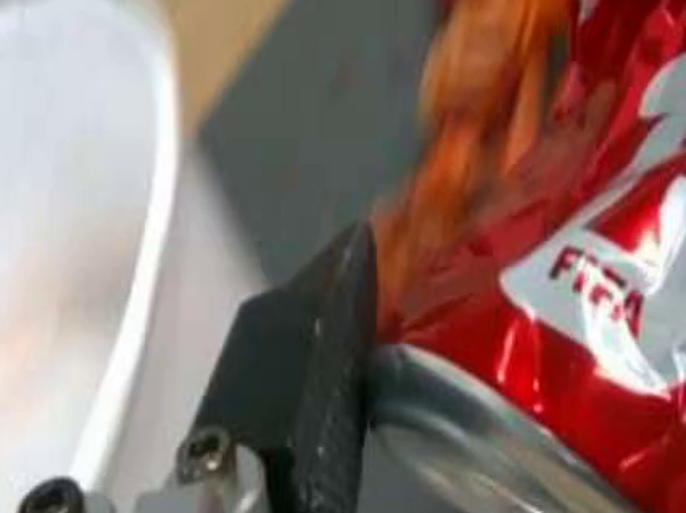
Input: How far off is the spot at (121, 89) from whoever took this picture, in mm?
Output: 238 mm
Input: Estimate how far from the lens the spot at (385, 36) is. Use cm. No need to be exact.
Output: 32 cm
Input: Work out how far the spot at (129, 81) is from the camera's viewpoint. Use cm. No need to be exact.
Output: 23 cm
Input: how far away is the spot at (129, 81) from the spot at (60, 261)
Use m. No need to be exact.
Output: 0.06 m
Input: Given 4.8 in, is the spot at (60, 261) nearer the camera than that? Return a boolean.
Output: False
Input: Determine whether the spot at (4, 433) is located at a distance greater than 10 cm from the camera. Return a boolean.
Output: True
